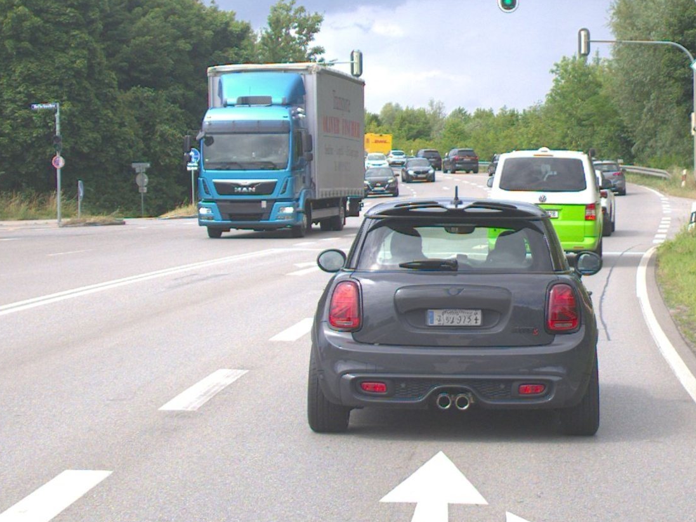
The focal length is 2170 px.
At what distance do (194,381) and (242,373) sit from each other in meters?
0.73

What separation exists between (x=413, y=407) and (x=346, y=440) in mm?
534

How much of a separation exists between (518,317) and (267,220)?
3793 cm

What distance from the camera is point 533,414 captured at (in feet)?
39.4

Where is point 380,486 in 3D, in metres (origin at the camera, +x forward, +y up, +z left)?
(10.90, -1.12, -0.16)

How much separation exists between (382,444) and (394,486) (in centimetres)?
167

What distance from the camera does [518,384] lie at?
478 inches

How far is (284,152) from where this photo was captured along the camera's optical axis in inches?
2021

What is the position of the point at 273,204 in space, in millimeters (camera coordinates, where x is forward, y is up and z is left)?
(49818, 1288, 1712)

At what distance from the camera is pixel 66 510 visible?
10.0m

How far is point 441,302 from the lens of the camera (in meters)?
12.2

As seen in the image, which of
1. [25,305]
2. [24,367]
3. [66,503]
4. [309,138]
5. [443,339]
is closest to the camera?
[66,503]

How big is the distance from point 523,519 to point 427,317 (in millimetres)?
2462

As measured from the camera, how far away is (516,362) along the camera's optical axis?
39.8 feet

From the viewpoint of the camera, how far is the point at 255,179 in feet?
163

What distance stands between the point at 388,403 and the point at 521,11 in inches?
1340

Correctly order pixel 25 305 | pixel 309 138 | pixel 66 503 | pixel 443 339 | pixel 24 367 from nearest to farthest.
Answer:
1. pixel 66 503
2. pixel 443 339
3. pixel 24 367
4. pixel 25 305
5. pixel 309 138

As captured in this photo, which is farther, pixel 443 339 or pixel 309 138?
pixel 309 138

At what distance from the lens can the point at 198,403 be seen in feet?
48.7

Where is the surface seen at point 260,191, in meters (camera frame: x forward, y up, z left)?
(49.69, 1.59, 2.00)

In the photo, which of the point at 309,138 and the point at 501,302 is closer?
the point at 501,302

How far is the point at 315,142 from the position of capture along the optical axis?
4956 cm
